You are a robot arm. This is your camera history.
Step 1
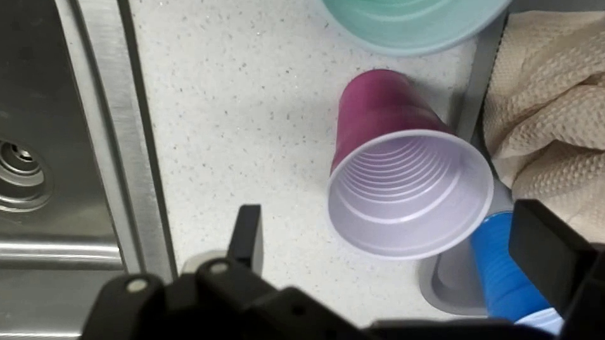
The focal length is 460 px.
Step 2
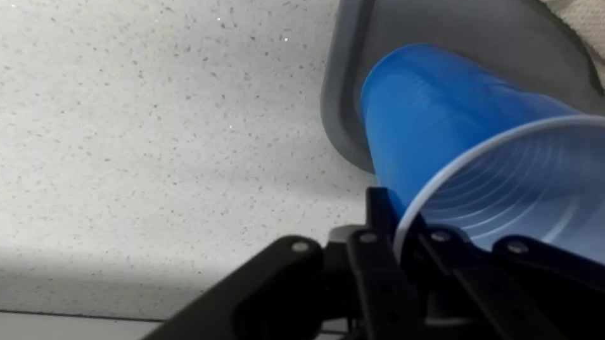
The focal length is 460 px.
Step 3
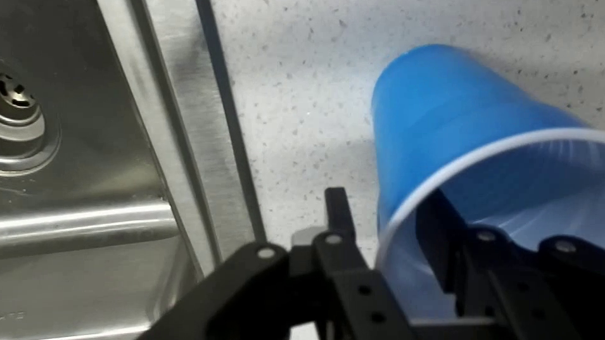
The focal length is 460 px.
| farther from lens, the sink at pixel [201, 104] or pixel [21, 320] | pixel [21, 320] |
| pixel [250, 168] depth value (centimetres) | 26.7 |
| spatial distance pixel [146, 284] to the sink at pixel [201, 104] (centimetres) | 17.9 |
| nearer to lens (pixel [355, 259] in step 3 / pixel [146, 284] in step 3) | pixel [355, 259] in step 3 |
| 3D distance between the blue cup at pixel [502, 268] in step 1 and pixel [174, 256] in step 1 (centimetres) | 29.1 |
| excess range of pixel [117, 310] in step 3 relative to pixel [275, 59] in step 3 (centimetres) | 11.1 |
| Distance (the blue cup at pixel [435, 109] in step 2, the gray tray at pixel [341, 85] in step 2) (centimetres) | 12.2 |
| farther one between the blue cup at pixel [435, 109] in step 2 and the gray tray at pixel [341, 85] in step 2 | gray tray |
